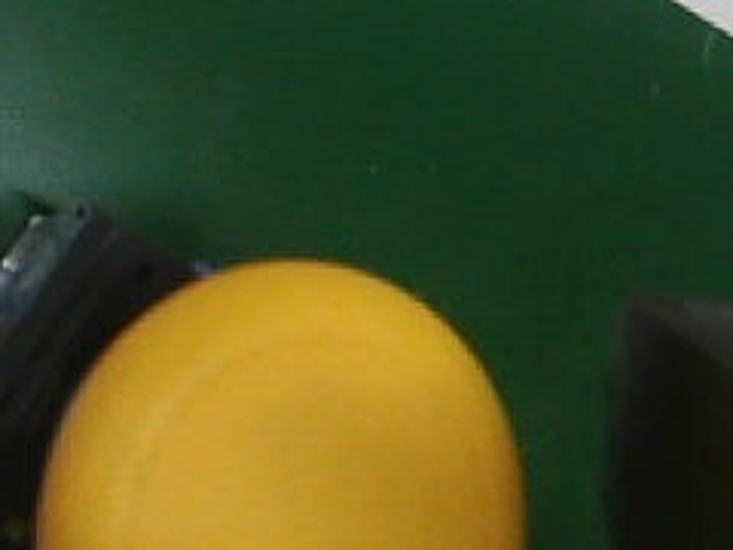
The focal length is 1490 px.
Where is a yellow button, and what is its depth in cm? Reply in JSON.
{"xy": [285, 505], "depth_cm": 11.6}
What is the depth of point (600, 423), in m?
0.206
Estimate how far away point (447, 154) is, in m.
0.202
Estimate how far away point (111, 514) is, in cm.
11.3
